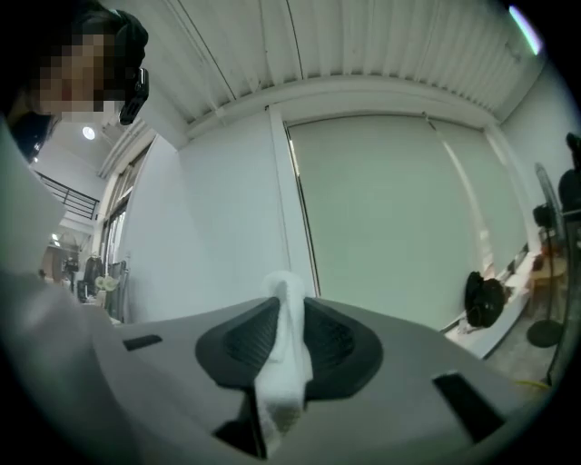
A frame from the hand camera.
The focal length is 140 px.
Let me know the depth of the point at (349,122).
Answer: It's 1.065 meters away.
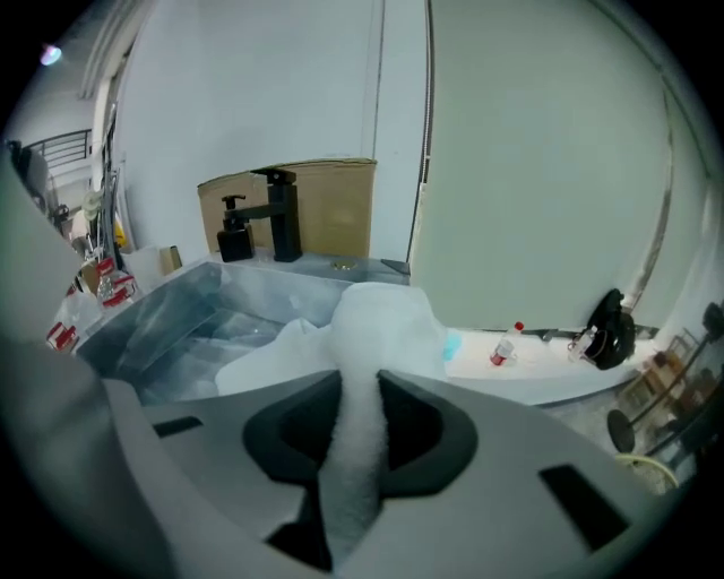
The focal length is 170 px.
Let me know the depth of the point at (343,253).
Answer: It's 0.379 meters away.
